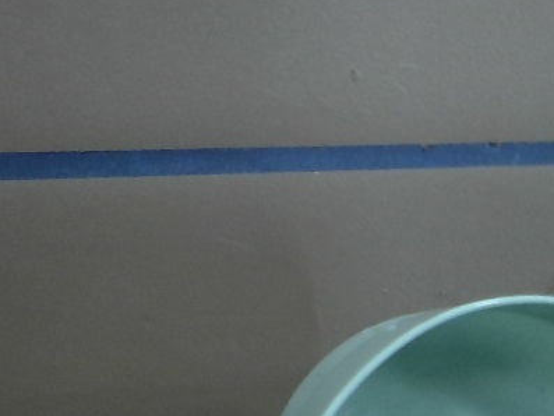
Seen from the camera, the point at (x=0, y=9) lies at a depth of 22.0cm.
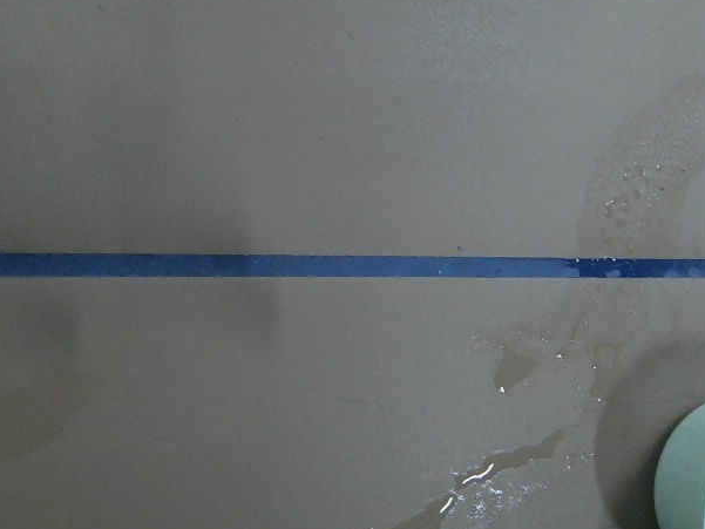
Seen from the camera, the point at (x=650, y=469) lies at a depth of 28.5cm.
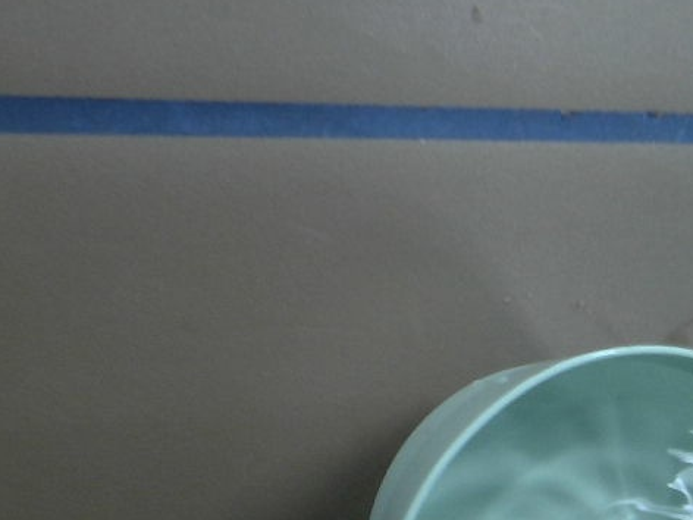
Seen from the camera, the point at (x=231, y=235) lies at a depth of 18.3cm.
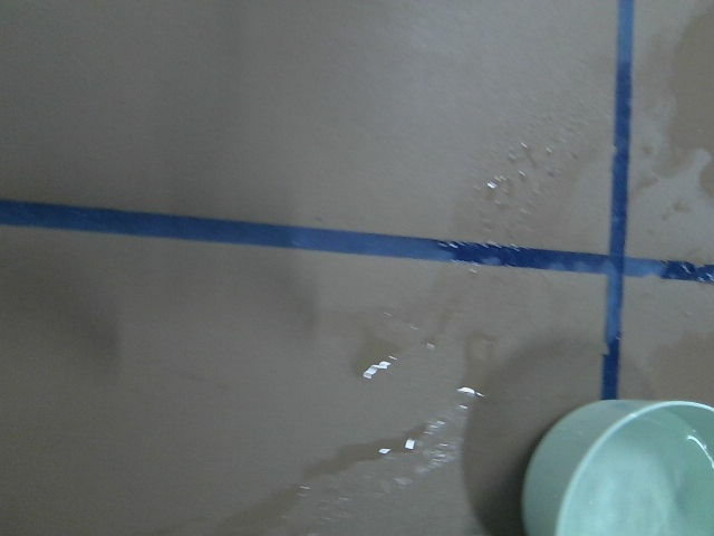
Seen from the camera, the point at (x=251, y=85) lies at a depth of 22.2cm.
